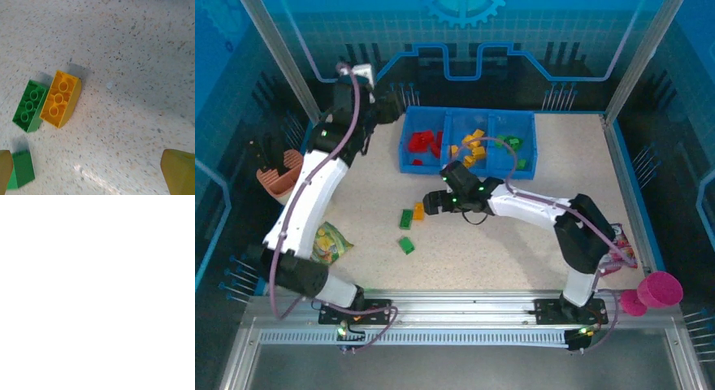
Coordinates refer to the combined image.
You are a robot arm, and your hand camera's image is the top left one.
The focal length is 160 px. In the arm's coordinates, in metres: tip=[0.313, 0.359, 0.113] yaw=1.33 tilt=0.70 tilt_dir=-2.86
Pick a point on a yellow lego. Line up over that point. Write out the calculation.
Yellow lego: at (59, 98)
Spot straight below the gripper: (119, 139)
Error right in the image ≈ -0.066 m
Error up in the image ≈ 0.049 m
Image right, in the arm's axes = (cos(yaw), sin(yaw)) = (cos(1.33), sin(1.33)) = (0.238, 0.971)
Image up, in the arm's axes = (-sin(yaw), cos(yaw)) = (-0.971, 0.238)
Move = error right * image right + error up * image up = -0.066 * (0.238, 0.971) + 0.049 * (-0.971, 0.238) = (-0.063, -0.052) m
Target = tip + move = (0.313, 0.359) + (-0.063, -0.052) = (0.250, 0.307) m
Distance to move = sqrt((-0.063)^2 + (-0.052)^2) = 0.082 m
Lined up before moving (within 0.02 m)? 0.082 >= 0.02, so no
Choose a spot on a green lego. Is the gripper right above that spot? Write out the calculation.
Green lego: at (31, 106)
Spot straight below the gripper: (119, 139)
Error right in the image ≈ -0.113 m
Error up in the image ≈ 0.041 m
Image right, in the arm's axes = (cos(yaw), sin(yaw)) = (cos(1.33), sin(1.33)) = (0.238, 0.971)
Image up, in the arm's axes = (-sin(yaw), cos(yaw)) = (-0.971, 0.238)
Move = error right * image right + error up * image up = -0.113 * (0.238, 0.971) + 0.041 * (-0.971, 0.238) = (-0.067, -0.100) m
Target = tip + move = (0.313, 0.359) + (-0.067, -0.100) = (0.246, 0.259) m
Distance to move = sqrt((-0.067)^2 + (-0.100)^2) = 0.120 m
Lined up (within 0.02 m)? 0.120 >= 0.02, so no
